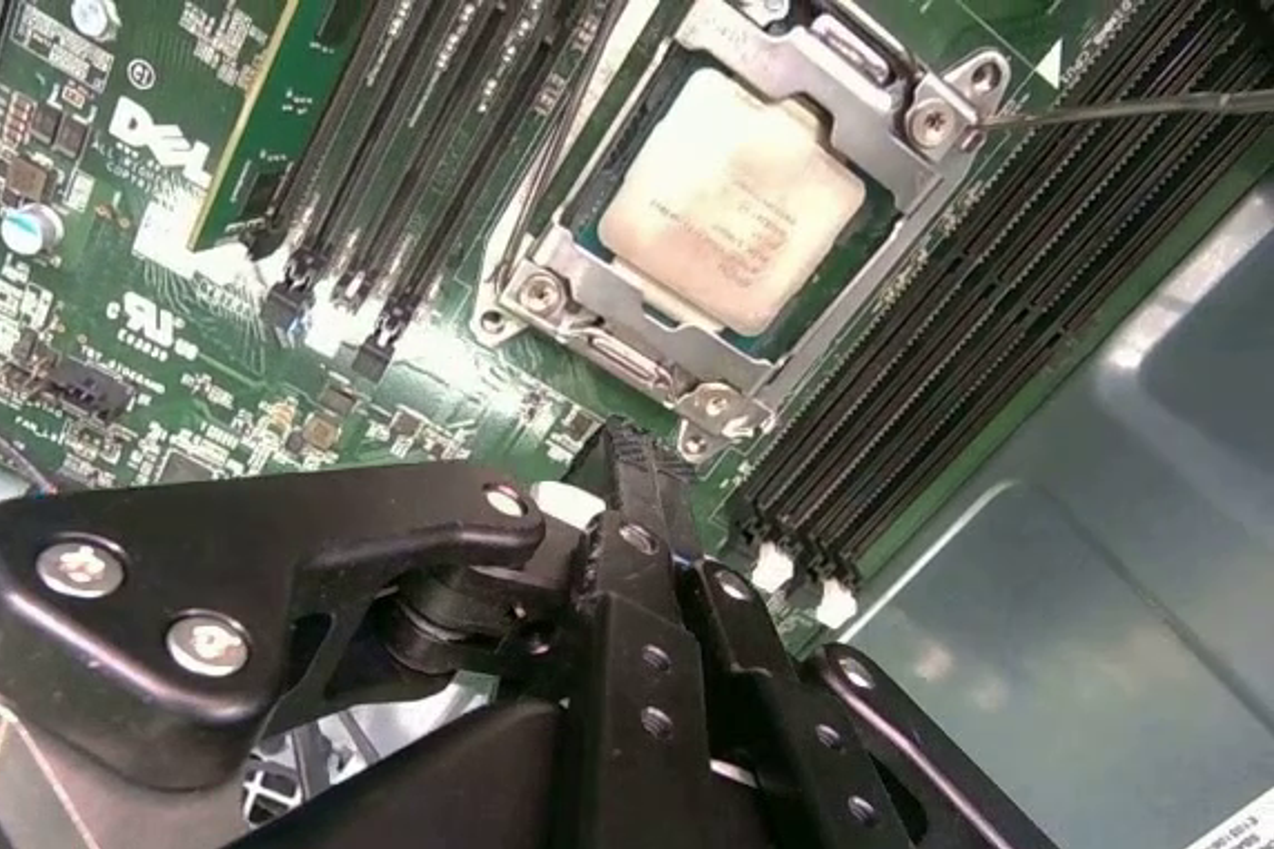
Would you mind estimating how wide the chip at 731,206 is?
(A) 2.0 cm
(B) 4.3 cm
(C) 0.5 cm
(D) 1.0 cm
B
